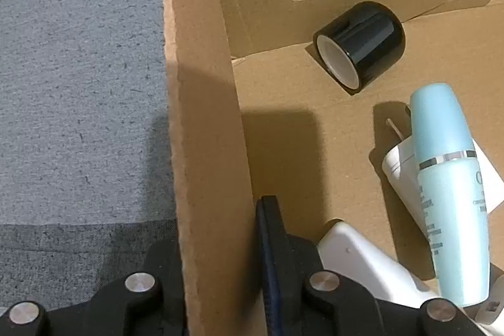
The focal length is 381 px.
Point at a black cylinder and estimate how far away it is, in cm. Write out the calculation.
Pixel: (361, 44)
Edge pixels: (337, 17), (383, 66)
Span in the image = sqrt((383 - 337)**2 + (66 - 17)**2) = 67 px
Physical span ~ 3.3 cm
Depth = focal length * physical span / span in the image = 381 * 3.3 / 67 = 18.8 cm
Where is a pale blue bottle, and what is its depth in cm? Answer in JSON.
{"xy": [448, 197], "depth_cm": 11.8}
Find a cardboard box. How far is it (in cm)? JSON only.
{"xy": [201, 116], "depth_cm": 10.4}
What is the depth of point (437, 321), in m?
0.060
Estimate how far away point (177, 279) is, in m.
0.081
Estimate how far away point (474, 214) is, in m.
0.113
